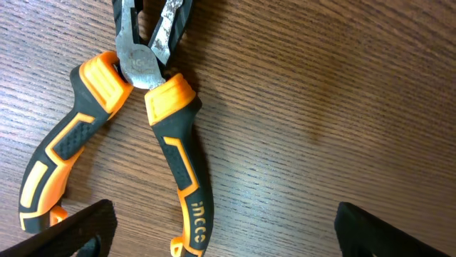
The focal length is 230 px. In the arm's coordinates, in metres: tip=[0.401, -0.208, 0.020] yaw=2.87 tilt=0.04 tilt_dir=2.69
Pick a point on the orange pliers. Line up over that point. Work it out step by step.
Orange pliers: pixel (174, 135)
Where the gripper would land: (223, 170)
Error right in the picture ~ -0.020 m
Error up in the picture ~ 0.030 m
Picture right, in the arm's axes = (cos(yaw), sin(yaw)) = (cos(2.87), sin(2.87)) = (-0.963, 0.268)
Picture up, in the arm's axes = (-sin(yaw), cos(yaw)) = (-0.268, -0.963)
Move = error right * picture right + error up * picture up = -0.020 * (-0.963, 0.268) + 0.030 * (-0.268, -0.963) = (0.011, -0.034) m
Goal = tip + move = (0.401, -0.208) + (0.011, -0.034) = (0.412, -0.242) m
Length of the move = sqrt(0.011**2 + (-0.034)**2) = 0.036 m
Already lined up (within 0.02 m)? 0.036 >= 0.02, so no
